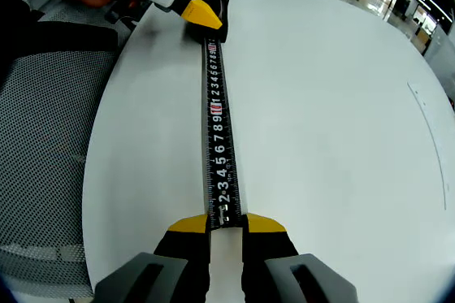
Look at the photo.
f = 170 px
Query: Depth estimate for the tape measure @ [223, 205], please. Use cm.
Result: 11.1 cm.
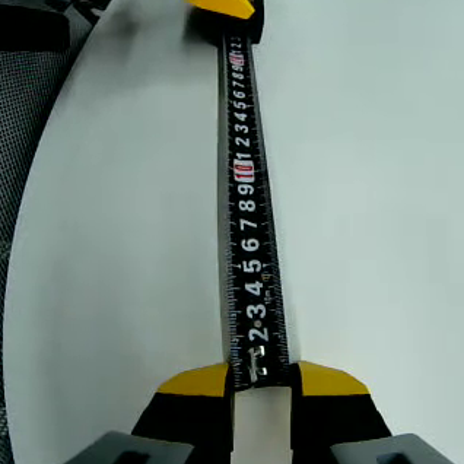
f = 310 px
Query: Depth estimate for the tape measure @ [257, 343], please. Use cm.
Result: 11.2 cm.
